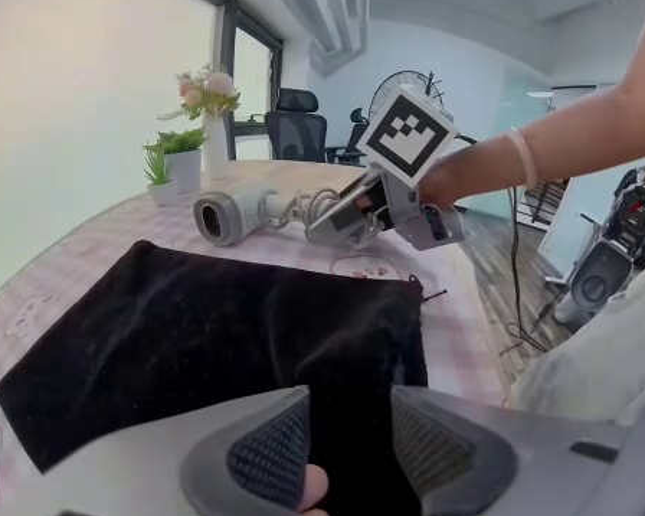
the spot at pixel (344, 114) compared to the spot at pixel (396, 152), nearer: The spot at pixel (396, 152).
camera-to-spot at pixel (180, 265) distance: 22.6 centimetres.
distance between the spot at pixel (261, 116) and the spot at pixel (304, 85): 55.2 centimetres.
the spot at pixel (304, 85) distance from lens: 190.0 centimetres.
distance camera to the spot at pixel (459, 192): 19.2 centimetres.
